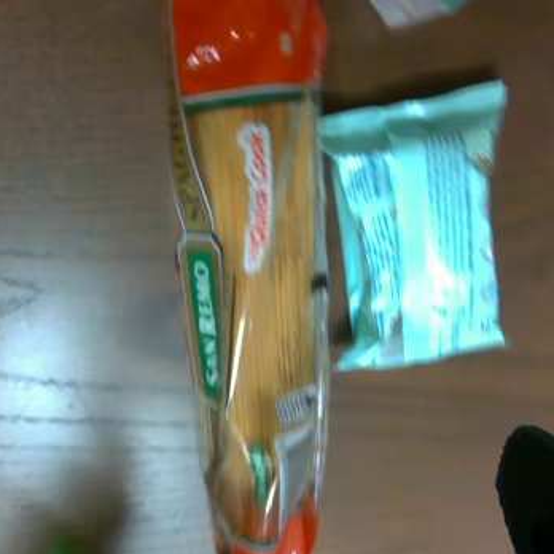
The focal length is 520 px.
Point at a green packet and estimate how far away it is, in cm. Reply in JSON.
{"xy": [409, 148], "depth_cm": 21.8}
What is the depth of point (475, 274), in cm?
22.8
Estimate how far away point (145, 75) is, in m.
0.229
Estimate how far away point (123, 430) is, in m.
0.279
